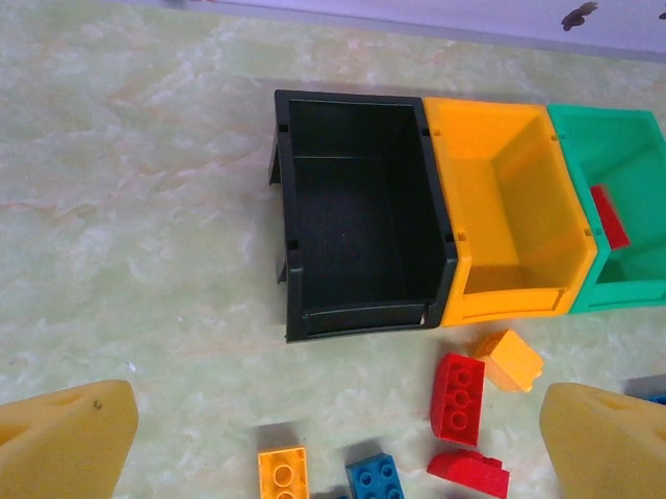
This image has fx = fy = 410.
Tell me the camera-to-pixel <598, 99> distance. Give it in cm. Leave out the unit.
50.0
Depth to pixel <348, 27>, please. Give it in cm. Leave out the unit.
45.4
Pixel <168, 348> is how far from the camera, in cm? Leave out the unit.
29.9
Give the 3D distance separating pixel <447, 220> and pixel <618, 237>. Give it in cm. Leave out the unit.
22.1
